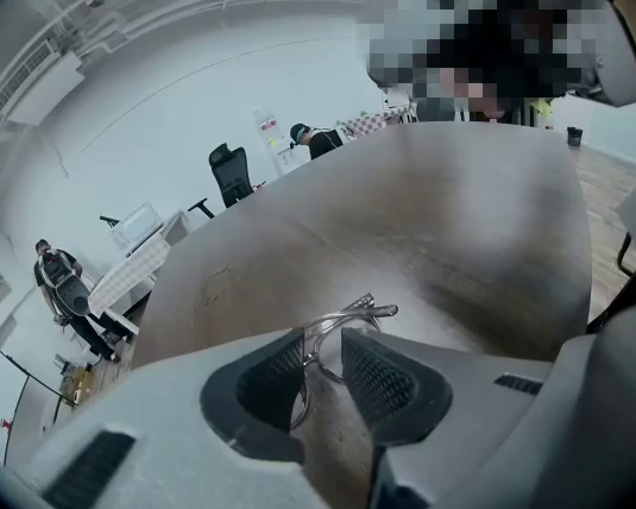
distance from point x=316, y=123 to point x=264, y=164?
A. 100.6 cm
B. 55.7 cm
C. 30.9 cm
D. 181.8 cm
A
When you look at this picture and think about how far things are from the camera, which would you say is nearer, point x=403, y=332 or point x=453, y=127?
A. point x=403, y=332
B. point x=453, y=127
A
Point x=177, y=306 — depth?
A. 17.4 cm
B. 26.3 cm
B
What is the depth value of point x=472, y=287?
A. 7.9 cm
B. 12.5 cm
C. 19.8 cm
B
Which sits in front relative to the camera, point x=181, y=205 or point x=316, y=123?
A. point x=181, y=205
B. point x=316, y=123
A
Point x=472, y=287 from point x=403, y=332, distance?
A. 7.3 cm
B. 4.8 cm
A
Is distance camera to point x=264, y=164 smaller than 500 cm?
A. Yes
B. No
A
